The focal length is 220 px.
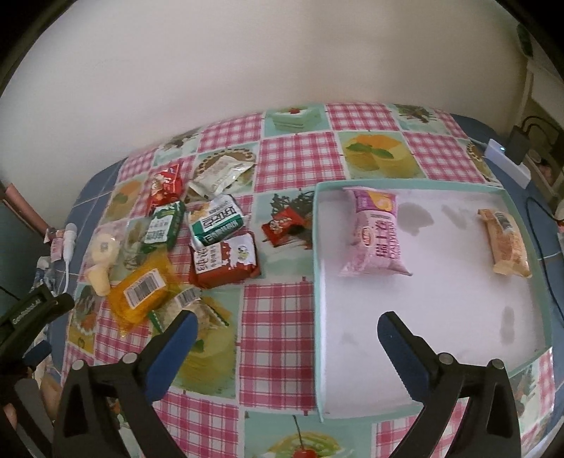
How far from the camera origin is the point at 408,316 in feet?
0.56

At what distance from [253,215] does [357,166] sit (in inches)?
6.14

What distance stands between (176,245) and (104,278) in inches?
5.43

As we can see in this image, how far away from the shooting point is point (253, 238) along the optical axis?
0.22 metres

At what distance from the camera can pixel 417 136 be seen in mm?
287

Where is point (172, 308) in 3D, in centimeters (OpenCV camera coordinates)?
(-11.5, 6.1, 19.3)

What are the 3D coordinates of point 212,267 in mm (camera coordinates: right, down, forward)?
(-73, 19, 206)

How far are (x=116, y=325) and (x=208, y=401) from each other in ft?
0.57

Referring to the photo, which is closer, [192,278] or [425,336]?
[425,336]

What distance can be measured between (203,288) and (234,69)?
41.1cm

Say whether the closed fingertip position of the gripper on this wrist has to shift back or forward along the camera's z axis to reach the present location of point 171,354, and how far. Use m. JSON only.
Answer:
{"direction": "back", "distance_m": 0.055}

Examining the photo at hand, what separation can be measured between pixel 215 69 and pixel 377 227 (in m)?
0.43

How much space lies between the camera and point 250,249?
0.21m

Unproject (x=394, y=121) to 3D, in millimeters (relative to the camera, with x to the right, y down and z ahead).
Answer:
(197, -230, 308)

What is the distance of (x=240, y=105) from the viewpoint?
0.39 meters

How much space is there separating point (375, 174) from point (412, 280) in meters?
0.15

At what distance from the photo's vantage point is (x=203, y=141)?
1.173 ft

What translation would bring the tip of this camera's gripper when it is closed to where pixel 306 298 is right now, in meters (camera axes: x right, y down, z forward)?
(0.018, 0.011, 0.070)

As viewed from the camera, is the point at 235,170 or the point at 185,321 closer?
the point at 185,321

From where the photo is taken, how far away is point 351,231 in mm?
188

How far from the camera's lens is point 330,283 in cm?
19.9

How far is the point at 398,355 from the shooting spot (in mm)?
79

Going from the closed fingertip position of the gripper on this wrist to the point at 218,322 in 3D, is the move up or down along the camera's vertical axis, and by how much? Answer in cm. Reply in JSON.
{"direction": "down", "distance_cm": 3.6}

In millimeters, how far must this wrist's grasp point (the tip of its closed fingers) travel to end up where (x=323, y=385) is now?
88

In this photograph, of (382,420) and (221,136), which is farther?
(221,136)

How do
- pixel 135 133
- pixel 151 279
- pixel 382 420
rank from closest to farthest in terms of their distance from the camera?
pixel 382 420 → pixel 151 279 → pixel 135 133

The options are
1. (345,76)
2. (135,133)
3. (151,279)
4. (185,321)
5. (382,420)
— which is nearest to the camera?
(185,321)
